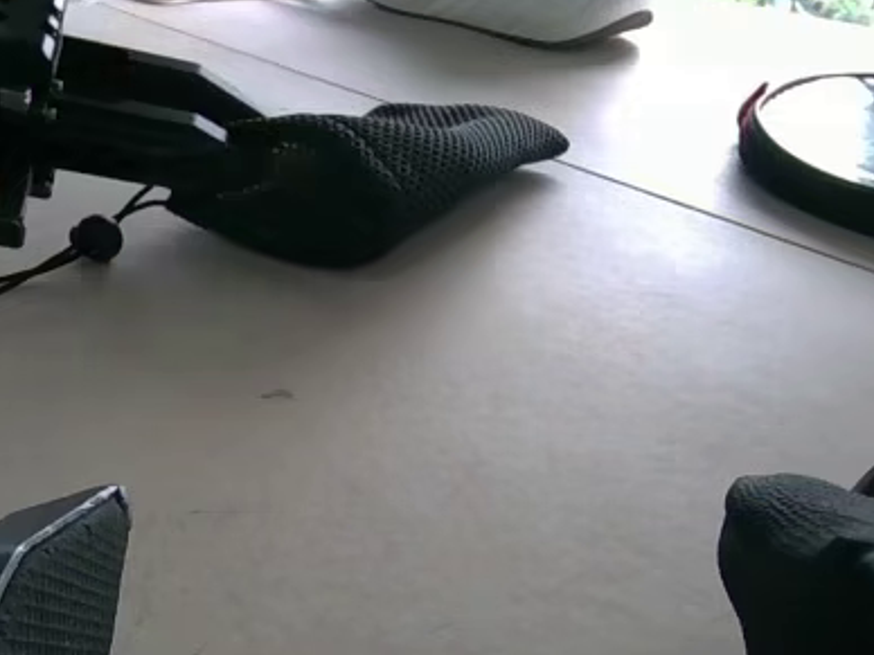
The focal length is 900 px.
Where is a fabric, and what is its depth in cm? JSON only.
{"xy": [323, 190], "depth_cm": 30.1}
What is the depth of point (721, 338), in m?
0.278
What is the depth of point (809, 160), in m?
0.364
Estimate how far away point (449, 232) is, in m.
0.341
